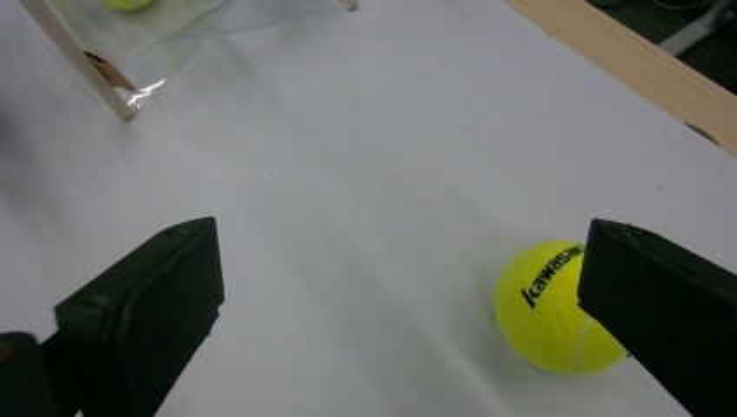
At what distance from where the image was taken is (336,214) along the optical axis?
0.837 feet

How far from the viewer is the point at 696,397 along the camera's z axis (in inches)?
2.58

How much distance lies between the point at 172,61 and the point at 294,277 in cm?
21.9

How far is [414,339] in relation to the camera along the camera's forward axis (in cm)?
22.1

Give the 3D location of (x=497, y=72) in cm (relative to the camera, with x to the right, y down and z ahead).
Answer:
(10.9, -11.4, 31.5)

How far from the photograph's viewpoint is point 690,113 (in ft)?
1.056

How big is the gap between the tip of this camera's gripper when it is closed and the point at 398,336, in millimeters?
129

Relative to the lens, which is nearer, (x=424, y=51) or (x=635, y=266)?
(x=635, y=266)

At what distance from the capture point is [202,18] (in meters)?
0.339

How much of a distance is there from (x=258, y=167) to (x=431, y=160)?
12.5 centimetres

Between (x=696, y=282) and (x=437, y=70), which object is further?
(x=437, y=70)

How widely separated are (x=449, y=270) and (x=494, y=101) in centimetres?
14.7

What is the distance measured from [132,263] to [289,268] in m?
0.175

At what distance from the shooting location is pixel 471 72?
315 mm

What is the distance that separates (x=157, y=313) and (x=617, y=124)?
33.6cm

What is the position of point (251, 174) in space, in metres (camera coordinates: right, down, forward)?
(-0.083, -0.024, 0.268)

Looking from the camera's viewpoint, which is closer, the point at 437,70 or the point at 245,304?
the point at 245,304

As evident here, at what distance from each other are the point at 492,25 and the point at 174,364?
1.204 feet

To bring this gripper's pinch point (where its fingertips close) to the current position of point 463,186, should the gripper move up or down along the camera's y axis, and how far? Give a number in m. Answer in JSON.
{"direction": "up", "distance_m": 0.021}

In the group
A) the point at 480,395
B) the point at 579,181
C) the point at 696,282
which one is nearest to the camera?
the point at 696,282

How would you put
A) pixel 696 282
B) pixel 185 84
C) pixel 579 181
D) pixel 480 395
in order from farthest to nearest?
1. pixel 185 84
2. pixel 579 181
3. pixel 480 395
4. pixel 696 282

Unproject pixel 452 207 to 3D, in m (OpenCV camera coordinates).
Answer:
(0.058, 0.000, 0.259)

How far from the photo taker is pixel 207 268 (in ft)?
0.260

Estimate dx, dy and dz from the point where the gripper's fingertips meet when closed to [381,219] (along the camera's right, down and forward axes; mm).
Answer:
(0, 1, 142)

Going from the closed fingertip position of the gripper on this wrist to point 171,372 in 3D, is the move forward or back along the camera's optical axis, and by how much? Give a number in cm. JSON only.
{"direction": "back", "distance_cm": 4.6}

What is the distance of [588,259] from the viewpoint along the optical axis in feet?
0.293

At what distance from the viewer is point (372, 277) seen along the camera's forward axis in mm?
237
